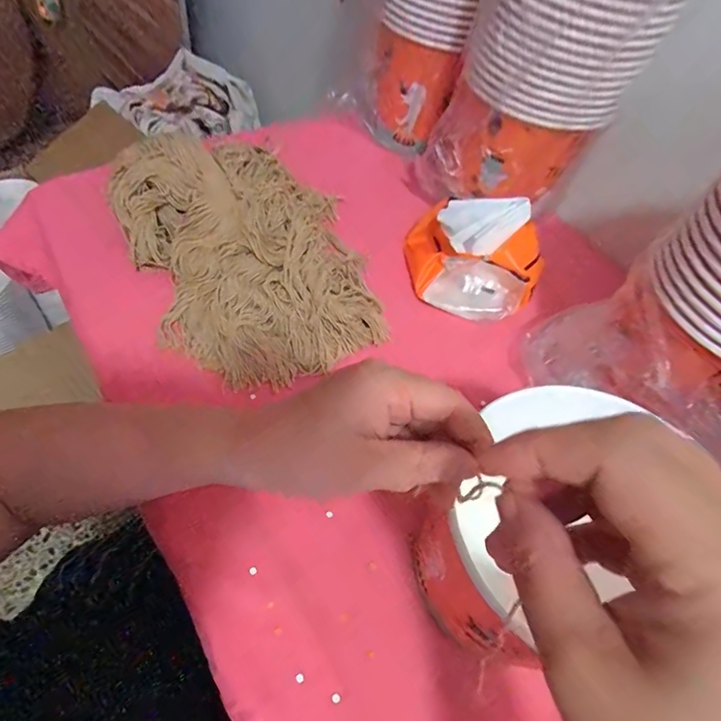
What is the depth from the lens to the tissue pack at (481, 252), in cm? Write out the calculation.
Edge pixels: (405, 259), (542, 260)
Real span across the line of sight ≈ 14.9 cm
Span in the image = √((542 − 405)² + (260 − 259)²) = 137 px
Focal length ≈ 440 px
Distance from the camera = focal length × real span ÷ span in the image = 440 × 14.9 ÷ 137 = 47.9 cm
